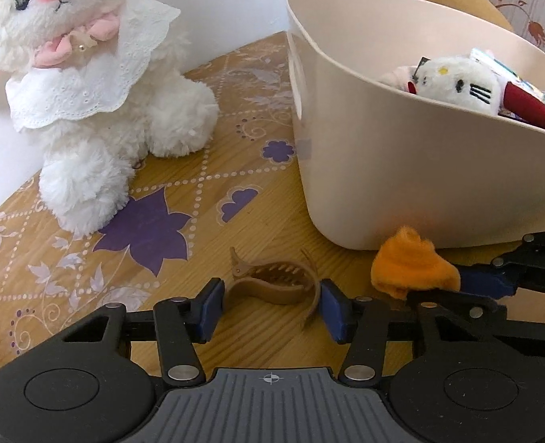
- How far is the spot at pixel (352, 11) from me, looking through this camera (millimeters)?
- 198 millimeters
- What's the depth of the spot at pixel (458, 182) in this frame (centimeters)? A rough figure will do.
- 11 centimeters
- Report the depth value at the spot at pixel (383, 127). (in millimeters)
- 91 millimeters
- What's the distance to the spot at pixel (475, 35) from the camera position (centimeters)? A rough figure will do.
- 20 centimeters
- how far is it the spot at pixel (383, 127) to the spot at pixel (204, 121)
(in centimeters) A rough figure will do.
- 15 centimeters
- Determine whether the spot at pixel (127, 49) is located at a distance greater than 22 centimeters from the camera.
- No
